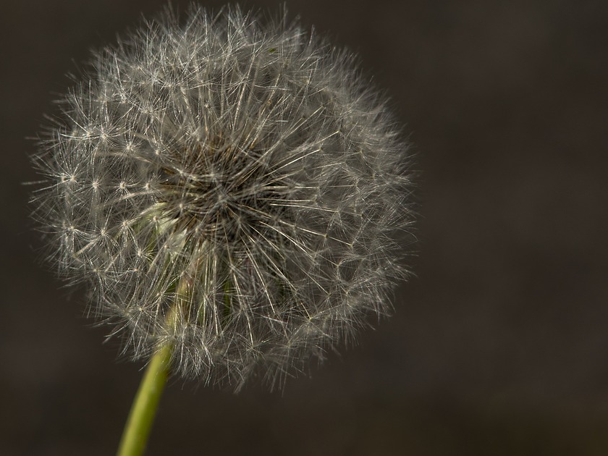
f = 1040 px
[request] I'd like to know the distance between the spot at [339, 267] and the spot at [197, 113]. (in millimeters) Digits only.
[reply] 25
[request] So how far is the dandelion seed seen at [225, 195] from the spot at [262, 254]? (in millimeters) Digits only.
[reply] 8
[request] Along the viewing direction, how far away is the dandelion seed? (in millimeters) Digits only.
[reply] 118
